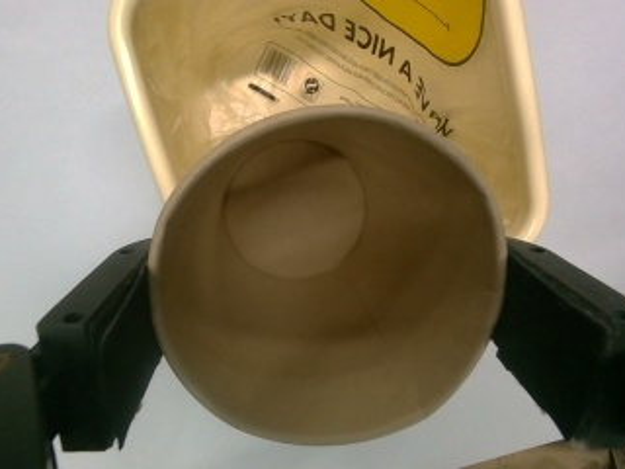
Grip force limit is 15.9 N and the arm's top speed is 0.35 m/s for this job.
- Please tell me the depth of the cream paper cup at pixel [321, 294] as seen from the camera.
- Its depth is about 6.0 inches.
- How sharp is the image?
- It's a bit soft and grainy, though the larger printed letters can still be made out.
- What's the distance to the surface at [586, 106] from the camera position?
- The camera is 13.3 inches from the surface at [586, 106].
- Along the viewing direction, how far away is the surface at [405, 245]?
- Maybe 5.0 inches.
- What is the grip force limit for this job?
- 15.9 N
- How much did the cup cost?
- Can't tell from the photo.
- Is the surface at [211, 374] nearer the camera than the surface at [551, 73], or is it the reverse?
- The nearer one is the surface at [211, 374].
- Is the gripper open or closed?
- Its fingers are spread wide apart, with a cup held between them.
